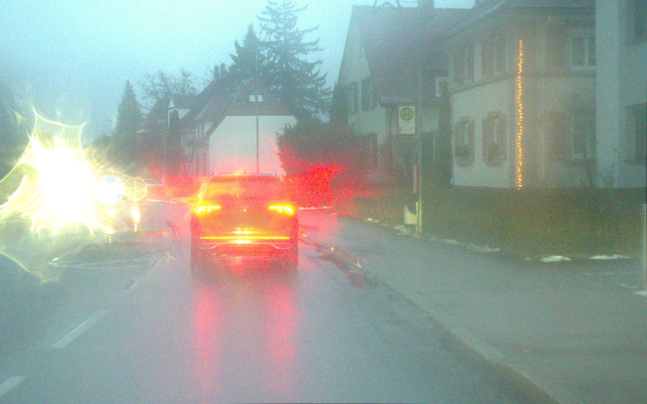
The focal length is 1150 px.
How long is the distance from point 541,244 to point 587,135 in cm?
1826

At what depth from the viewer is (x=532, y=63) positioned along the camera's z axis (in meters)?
36.0

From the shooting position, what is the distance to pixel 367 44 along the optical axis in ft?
198

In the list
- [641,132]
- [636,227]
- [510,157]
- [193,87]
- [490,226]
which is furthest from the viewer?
[510,157]

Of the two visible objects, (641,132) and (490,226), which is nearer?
(490,226)

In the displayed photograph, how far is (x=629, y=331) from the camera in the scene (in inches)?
426

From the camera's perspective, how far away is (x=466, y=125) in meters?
43.2

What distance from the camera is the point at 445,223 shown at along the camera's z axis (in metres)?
26.7

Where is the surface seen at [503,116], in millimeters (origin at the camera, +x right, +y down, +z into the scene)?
(6163, -2718, 38960)

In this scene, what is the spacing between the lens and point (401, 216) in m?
32.8

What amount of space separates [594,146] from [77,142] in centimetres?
1710

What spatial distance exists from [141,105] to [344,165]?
2937 centimetres

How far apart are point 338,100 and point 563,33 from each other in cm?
2443

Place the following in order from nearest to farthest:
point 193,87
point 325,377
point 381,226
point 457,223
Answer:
point 325,377 → point 193,87 → point 457,223 → point 381,226

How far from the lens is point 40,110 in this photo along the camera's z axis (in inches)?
919

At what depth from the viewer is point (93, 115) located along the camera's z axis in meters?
23.2

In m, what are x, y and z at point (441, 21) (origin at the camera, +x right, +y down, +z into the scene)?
(6.23, -9.10, 59.77)

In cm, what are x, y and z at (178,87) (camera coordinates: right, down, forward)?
(-292, -226, 2367)

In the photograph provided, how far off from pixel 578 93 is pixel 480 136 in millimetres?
6084

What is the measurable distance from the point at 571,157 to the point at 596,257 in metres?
18.0

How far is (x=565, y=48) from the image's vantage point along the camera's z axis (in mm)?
36075

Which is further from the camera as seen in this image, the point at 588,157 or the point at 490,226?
the point at 588,157

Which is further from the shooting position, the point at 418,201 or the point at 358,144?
the point at 358,144
